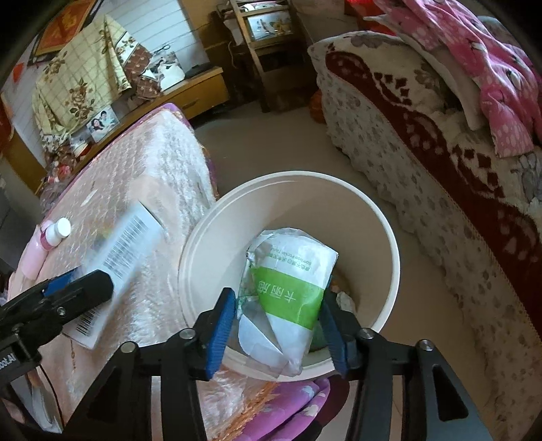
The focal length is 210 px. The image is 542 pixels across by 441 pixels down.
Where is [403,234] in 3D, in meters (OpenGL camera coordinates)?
(0.413, 0.020, -0.570)

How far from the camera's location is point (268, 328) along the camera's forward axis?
0.327ft

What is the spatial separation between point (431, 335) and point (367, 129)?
60.3 cm

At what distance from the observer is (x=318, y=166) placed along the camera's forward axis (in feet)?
2.685

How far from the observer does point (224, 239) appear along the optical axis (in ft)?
1.068

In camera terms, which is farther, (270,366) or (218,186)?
(218,186)

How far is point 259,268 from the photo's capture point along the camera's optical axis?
111 mm

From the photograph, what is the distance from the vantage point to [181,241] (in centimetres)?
27.5

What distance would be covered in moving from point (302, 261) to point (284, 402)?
0.263 meters

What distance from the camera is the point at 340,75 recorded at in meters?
0.398

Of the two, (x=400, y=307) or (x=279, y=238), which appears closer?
(x=279, y=238)

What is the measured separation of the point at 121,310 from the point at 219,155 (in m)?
1.080

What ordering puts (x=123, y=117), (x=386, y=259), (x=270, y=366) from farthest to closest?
(x=123, y=117) → (x=386, y=259) → (x=270, y=366)

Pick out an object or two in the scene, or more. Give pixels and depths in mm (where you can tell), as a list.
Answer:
- bucket [379, 217]: 220 mm
- low wooden cabinet [190, 92]: 1018 mm
- white cap [56, 232]

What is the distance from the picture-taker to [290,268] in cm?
10.7

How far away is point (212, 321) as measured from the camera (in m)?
0.086

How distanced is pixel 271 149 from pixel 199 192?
63.9cm

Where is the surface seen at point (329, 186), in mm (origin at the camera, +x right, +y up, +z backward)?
(77, 75, -270)
